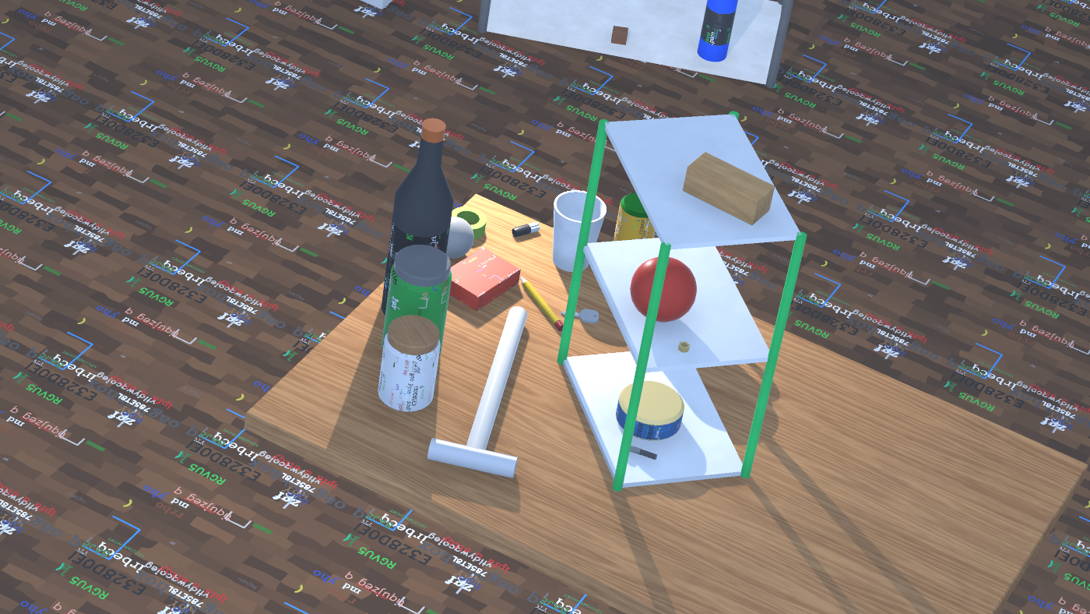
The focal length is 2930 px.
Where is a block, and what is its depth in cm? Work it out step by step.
Pixel: (728, 188)
Edge pixels: (687, 168), (769, 208)
Apparent size = √((769 − 687)² + (208 − 168)²) = 91 px
Real size ≈ 10.9 cm
Depth = focal length × real size / apparent size = 2930 × 10.9 / 91 = 351.0 cm
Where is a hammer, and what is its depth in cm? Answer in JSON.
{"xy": [486, 411], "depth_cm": 372.0}
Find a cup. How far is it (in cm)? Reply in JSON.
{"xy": [571, 227], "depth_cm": 395.0}
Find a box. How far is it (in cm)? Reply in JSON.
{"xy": [482, 278], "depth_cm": 393.0}
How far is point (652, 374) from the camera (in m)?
3.849
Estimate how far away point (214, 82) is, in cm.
561.7
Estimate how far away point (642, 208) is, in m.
3.916
